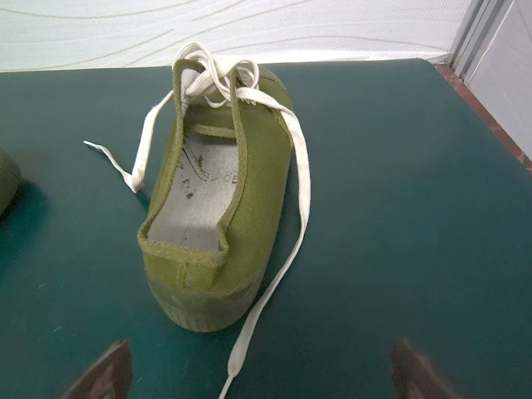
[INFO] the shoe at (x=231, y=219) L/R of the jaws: left
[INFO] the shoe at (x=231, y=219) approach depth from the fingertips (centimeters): 7
